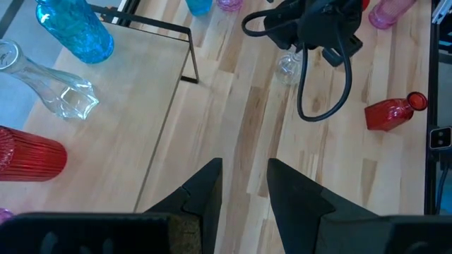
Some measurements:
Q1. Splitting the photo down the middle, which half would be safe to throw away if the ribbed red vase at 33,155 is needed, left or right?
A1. right

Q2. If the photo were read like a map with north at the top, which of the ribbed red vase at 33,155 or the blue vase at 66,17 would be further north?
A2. the blue vase

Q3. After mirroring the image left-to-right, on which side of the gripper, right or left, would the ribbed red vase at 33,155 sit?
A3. right

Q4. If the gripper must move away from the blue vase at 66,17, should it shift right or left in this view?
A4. right

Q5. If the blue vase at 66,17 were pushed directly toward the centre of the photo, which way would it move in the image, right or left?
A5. right

